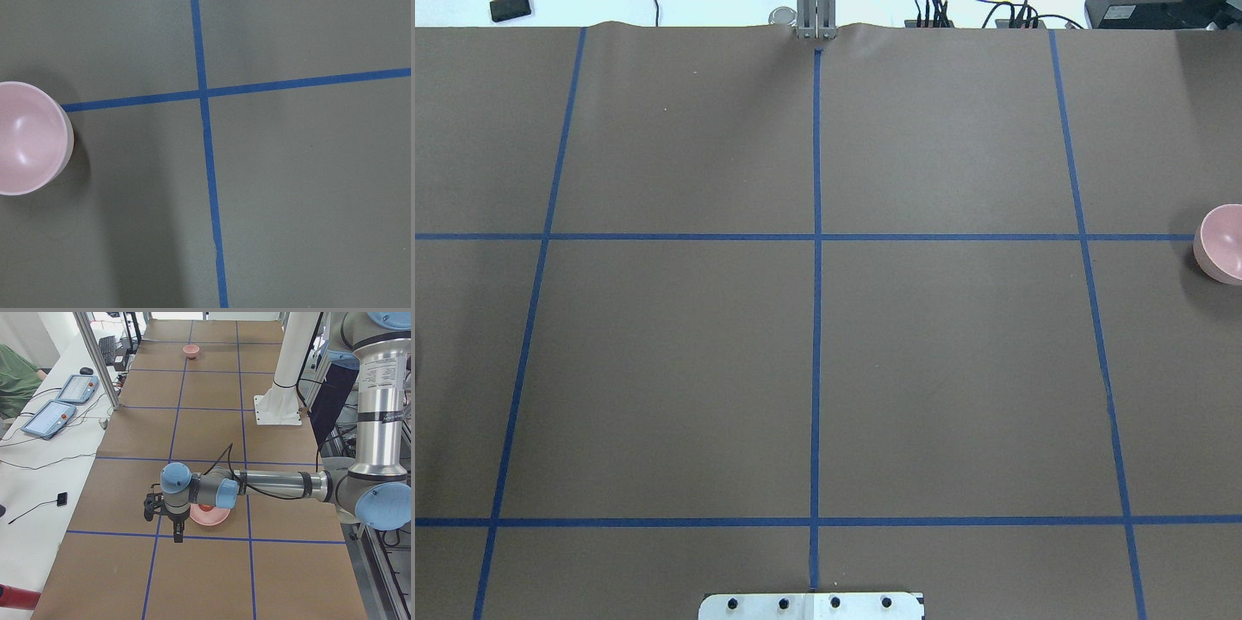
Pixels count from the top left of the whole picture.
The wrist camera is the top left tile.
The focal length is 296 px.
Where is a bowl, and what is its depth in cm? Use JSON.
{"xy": [26, 146], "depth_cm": 36.5}
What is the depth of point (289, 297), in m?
0.369
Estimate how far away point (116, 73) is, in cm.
36.8
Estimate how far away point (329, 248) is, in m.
0.368
